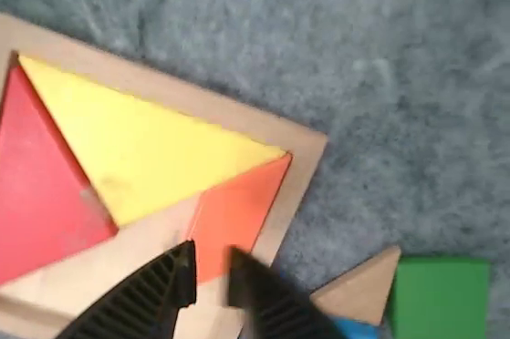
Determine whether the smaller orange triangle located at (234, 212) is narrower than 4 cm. yes
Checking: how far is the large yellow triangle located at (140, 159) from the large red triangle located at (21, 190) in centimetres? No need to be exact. Just about 5 cm.
